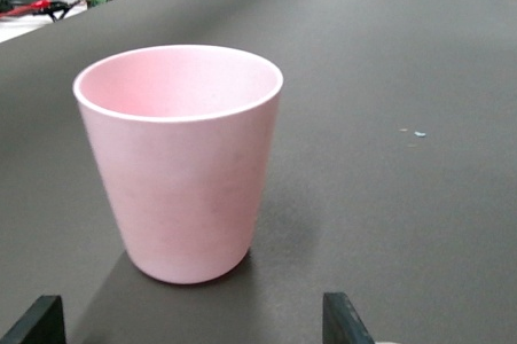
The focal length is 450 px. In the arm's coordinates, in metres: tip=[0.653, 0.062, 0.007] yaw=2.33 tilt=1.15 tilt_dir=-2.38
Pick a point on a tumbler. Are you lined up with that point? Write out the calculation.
Tumbler: pixel (179, 171)
Going straight down, the gripper lands at: (196, 330)
Offset right in the picture ≈ -0.003 m
Offset up in the picture ≈ 0.013 m
Picture right, in the arm's axes = (cos(yaw), sin(yaw)) = (cos(2.33), sin(2.33)) = (-0.688, 0.725)
Picture up, in the arm's axes = (-sin(yaw), cos(yaw)) = (-0.725, -0.688)
Move = offset right × picture right + offset up × picture up = -0.003 × (-0.688, 0.725) + 0.013 × (-0.725, -0.688) = (-0.007, -0.011) m
Target = tip + move = (0.653, 0.062) + (-0.007, -0.011) = (0.646, 0.051) m
Length of the move = √((-0.007)² + (-0.011)²) = 0.013 m
Lined up (within 0.02 m)? 0.013 < 0.02, so yes
